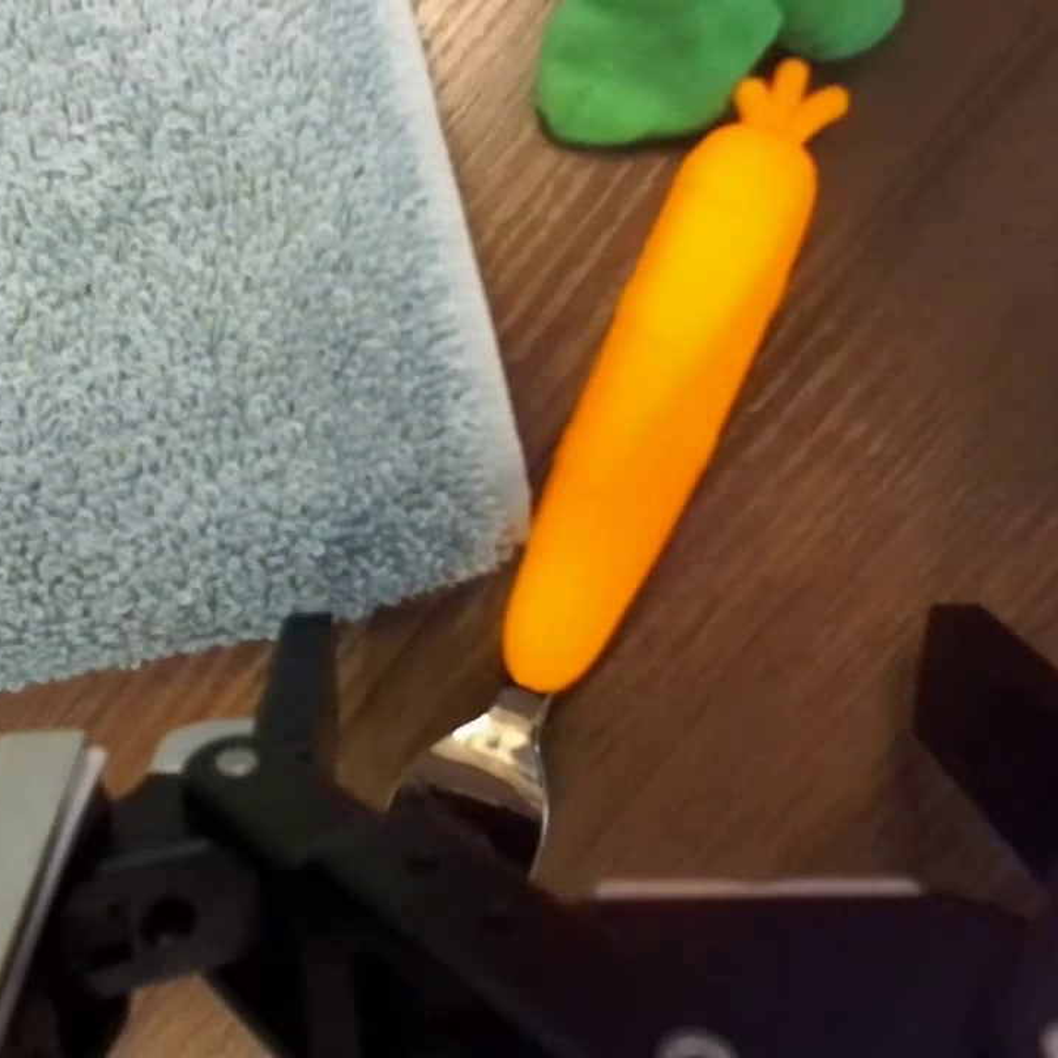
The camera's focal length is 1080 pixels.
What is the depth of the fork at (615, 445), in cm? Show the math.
Physical size ≈ 2.1 cm
Opposite edges: (569, 424), (696, 482)
Size in the image = √((696 - 569)² + (482 - 424)²) = 140 px
Depth = focal length × physical size / size in the image = 1080 × 2.1 / 140 = 16.2 cm
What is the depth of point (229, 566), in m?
0.161
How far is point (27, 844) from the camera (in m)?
0.098
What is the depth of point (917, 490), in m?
0.173
